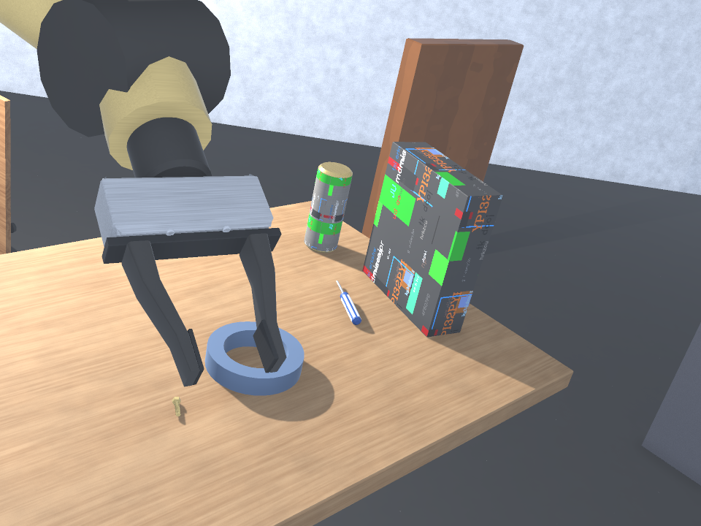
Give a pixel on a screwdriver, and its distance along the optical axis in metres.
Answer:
(350,307), 1.047 metres

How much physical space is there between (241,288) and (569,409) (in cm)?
163.3

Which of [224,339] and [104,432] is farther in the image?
[224,339]

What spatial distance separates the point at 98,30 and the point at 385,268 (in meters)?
0.695

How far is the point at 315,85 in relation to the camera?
406.5 centimetres

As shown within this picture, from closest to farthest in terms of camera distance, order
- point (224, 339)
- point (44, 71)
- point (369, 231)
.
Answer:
point (44, 71) < point (224, 339) < point (369, 231)

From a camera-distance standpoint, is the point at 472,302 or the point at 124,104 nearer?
the point at 124,104

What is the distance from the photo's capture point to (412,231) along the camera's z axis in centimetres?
105.3

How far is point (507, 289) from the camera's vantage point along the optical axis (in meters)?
3.044

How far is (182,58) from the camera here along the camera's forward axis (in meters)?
0.501

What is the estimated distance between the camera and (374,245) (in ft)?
3.730

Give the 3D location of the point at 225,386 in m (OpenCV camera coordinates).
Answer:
(-0.139, 0.138, 0.861)

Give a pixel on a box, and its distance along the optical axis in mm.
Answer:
[430, 236], 1017 mm

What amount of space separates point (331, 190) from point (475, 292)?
190.1cm

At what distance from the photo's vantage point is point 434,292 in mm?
1018

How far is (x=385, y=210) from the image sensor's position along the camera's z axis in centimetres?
110.7

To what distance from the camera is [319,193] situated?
115.7cm

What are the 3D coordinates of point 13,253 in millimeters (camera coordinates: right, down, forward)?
(-446, -12, 1020)

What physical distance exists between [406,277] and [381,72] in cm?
317.8
